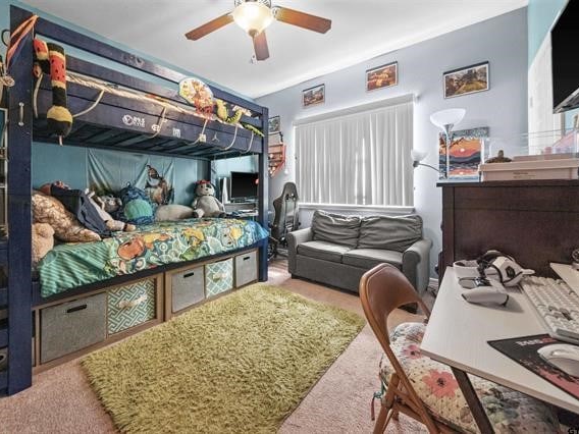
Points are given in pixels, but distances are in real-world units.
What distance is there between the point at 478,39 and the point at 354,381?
3477 millimetres

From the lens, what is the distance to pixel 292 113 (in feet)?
14.1

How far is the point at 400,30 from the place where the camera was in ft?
9.51

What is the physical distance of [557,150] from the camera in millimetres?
1433

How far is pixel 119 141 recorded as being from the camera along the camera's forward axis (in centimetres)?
263

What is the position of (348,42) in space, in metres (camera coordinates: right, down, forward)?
(0.68, -2.06, 3.08)

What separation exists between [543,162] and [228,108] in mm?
2728

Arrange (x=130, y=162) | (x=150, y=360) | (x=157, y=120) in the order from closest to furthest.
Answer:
1. (x=150, y=360)
2. (x=157, y=120)
3. (x=130, y=162)

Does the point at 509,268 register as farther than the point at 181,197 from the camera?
No

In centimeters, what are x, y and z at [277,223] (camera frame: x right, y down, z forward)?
(-19, 10, 382)

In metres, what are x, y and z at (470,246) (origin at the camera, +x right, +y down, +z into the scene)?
(0.92, 0.15, 1.38)

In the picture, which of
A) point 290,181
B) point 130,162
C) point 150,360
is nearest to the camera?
point 150,360

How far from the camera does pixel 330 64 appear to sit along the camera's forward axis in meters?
3.64

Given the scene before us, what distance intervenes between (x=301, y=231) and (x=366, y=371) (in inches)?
82.9

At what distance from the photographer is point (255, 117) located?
3.12m

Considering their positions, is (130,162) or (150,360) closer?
(150,360)

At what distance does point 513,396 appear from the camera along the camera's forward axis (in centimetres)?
82

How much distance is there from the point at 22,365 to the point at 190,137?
1928 mm

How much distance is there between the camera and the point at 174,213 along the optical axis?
10.8ft

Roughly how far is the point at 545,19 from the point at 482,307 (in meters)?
2.32

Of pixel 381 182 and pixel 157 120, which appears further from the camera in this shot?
pixel 381 182

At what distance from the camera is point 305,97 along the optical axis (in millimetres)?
4110

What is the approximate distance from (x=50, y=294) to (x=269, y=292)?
1.86 m
